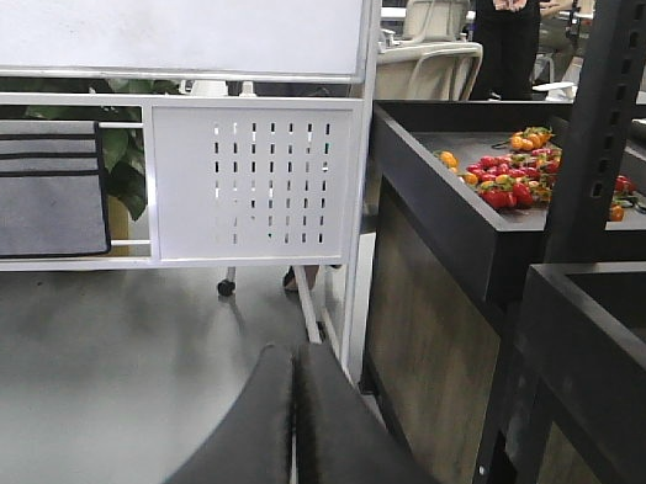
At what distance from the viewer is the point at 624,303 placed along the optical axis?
680 mm

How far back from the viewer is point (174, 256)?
54.03 inches

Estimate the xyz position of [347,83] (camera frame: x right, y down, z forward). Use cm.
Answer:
(4.9, -32.9, 126.3)

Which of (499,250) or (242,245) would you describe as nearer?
(499,250)

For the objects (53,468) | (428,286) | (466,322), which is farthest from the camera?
(53,468)

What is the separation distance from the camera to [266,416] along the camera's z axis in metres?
0.088

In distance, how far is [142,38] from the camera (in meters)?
1.160

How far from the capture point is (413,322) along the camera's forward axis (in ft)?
3.951

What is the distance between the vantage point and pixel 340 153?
1.329 metres

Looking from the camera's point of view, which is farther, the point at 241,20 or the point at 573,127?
the point at 241,20

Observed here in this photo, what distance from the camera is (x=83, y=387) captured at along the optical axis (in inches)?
62.40

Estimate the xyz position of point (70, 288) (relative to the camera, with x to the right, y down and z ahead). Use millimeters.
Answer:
(-865, 161, 2064)

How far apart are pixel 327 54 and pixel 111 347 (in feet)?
3.480

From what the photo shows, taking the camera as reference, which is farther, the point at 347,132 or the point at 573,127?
the point at 347,132

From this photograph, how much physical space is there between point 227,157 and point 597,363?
905 mm

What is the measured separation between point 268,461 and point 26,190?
1.312 m

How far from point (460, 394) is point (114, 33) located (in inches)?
35.59

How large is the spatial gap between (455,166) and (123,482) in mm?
949

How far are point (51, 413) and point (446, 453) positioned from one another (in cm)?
97.5

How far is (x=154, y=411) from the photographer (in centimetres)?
151.1

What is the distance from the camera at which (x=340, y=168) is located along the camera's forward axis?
1.344 metres

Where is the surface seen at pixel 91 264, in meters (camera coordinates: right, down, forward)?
(-0.512, 0.049, 1.334)

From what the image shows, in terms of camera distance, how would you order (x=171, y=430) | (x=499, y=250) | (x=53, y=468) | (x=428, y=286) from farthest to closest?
(x=171, y=430), (x=53, y=468), (x=428, y=286), (x=499, y=250)
